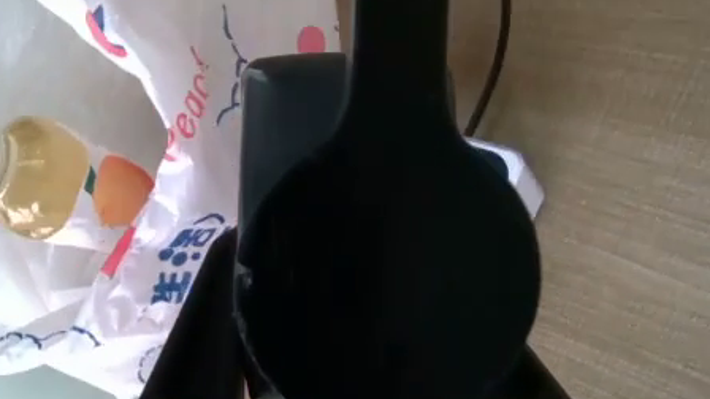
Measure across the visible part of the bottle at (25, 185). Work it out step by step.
Real size: about 6.0 cm
Edge pixels: (5, 225), (59, 123)
Size in the image = sqrt((59 - 5)^2 + (225 - 123)^2) = 115 px
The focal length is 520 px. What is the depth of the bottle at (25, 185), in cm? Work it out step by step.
Depth = focal length * real size / size in the image = 520 * 6.0 / 115 = 27.1 cm
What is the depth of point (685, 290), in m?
0.228
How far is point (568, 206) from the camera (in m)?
0.259
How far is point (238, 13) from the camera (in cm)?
25.7
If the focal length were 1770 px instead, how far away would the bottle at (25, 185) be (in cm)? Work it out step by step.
Depth = focal length * real size / size in the image = 1770 * 6.0 / 115 = 92.3 cm
